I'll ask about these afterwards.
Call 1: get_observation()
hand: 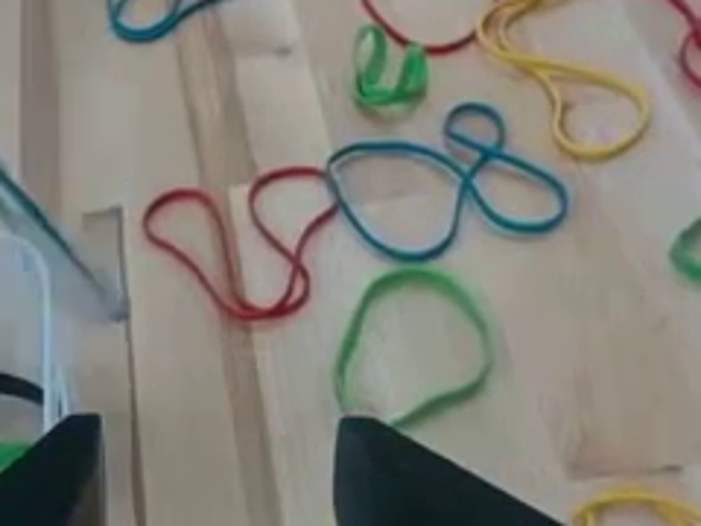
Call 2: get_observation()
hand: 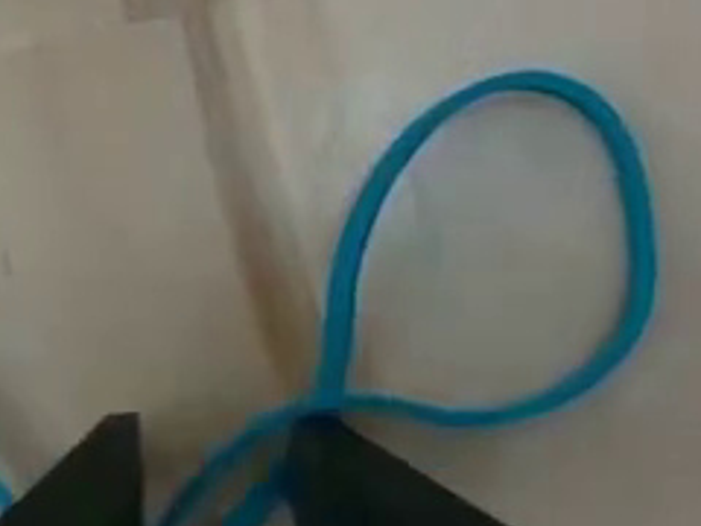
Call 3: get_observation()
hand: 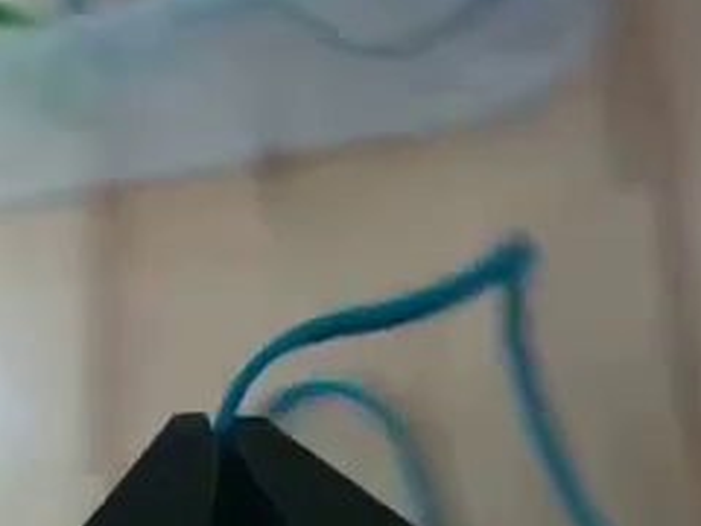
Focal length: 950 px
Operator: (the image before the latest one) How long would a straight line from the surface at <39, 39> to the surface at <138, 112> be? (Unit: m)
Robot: 0.013
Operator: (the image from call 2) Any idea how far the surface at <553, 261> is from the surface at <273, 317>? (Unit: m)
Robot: 0.028
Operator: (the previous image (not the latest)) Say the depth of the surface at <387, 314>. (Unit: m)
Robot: 0.097
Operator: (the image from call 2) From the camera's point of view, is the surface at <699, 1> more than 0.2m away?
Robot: no
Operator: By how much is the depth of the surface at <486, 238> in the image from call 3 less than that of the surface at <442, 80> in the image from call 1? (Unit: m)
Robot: 0.240
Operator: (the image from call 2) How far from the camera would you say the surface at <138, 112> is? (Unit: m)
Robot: 0.094
